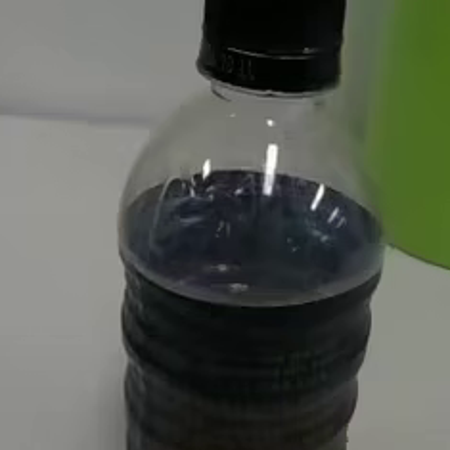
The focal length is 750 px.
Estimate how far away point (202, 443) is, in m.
0.197
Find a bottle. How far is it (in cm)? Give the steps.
Location: (253, 267)
Endpoints: (125, 277), (378, 277)
Span in pixels = 378 - 125 = 253 px
Real span ≈ 6.2 cm
Depth = focal length * real span / span in pixels = 750 * 6.2 / 253 = 18.4 cm
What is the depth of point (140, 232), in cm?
17.5
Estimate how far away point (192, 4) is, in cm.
48.3
